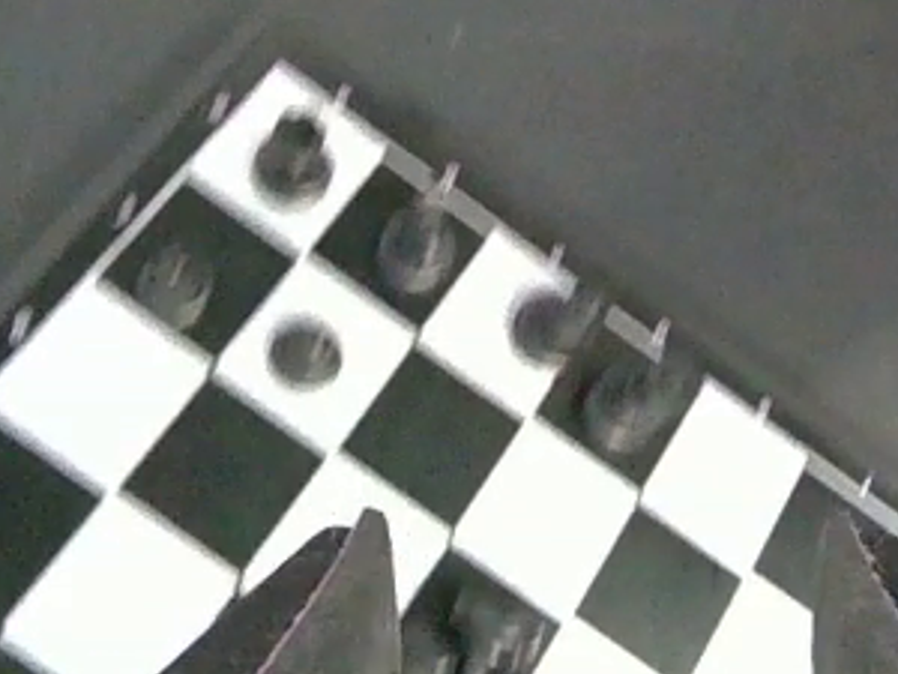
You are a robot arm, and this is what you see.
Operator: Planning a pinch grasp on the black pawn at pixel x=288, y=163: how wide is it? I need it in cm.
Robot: 1.7 centimeters
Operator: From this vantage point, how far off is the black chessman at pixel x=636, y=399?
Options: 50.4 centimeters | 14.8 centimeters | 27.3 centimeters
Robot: 27.3 centimeters
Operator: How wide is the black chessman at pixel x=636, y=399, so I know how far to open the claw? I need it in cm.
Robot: 2.0 centimeters
